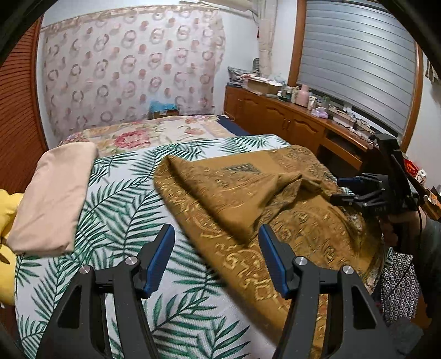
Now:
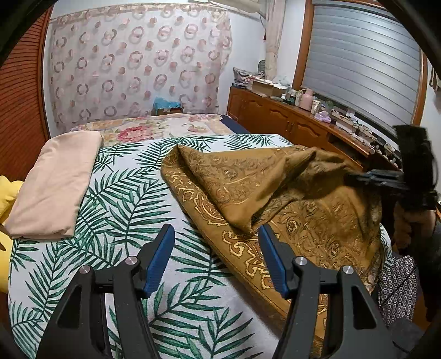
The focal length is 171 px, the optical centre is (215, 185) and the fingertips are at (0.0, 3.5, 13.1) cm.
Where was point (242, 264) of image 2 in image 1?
[236, 276]
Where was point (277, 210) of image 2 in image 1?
[269, 220]
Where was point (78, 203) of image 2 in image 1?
[76, 218]
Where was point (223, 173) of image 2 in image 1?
[215, 182]
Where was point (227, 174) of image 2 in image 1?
[219, 182]
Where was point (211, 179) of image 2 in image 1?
[204, 186]
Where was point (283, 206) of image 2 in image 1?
[275, 215]
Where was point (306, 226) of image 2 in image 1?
[301, 233]
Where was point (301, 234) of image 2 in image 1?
[296, 240]
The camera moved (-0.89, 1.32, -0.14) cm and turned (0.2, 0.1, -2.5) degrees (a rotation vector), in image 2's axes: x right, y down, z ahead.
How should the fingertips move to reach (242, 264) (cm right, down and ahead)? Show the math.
Match in image 1: (236, 276)
Lens distortion: too large to triangulate
Estimated depth: about 14.4 cm
Right of the camera: about 2.6 cm
Down from the camera: about 7.2 cm
Offset = (right, down, depth) - fingertips = (2.6, 7.2, 14.4) - (0.0, 3.5, 13.1) = (2.6, 3.7, 1.3) cm
Would the fingertips close on that exact spot? no
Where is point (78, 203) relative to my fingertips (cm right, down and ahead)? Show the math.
Match in image 1: (76, 218)
Lens distortion: too large to triangulate
Estimated depth: about 17.4 cm
Right of the camera: about -18.3 cm
Down from the camera: about 2.4 cm
Offset = (right, down, depth) - fingertips = (-18.3, 2.4, 17.4) - (0.0, 3.5, 13.1) = (-18.3, -1.1, 4.3) cm
Would the fingertips close on that exact spot? no
